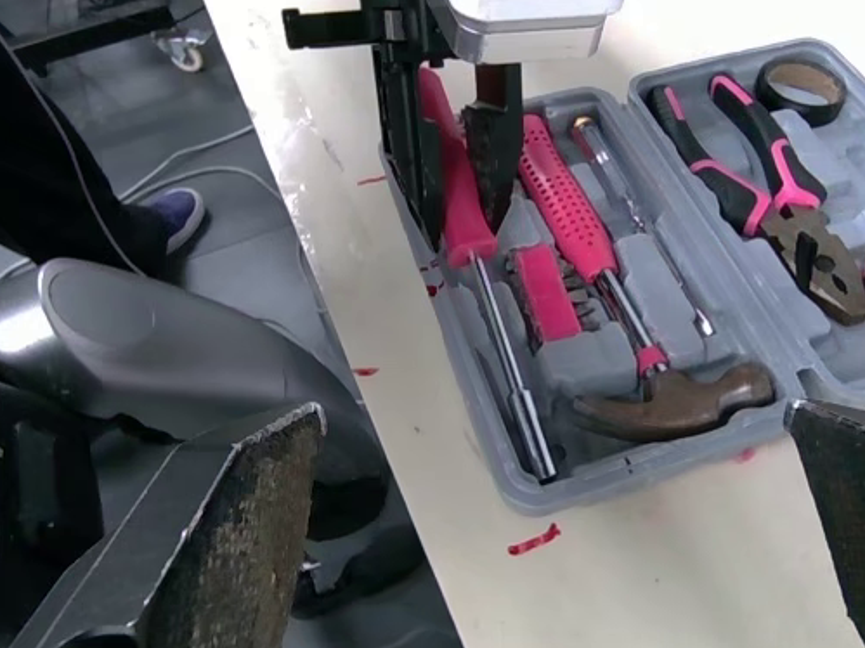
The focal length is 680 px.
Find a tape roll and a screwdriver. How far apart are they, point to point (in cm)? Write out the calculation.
Tape roll: at (805, 87), depth ≈ 33.4 cm
Screwdriver: at (468, 239), depth ≈ 27.1 cm
Difference across the image ≈ 18.9 cm
Depth difference = 33.4 - 27.1 = 6.3 cm
Straight-line distance = √(difference across the image² + depth difference²) = √(18.9² + 6.3²) = 19.9 cm
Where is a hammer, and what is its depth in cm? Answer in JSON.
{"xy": [682, 408], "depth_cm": 24.5}
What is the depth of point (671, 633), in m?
0.220
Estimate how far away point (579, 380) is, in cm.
25.6
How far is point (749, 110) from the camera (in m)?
0.320
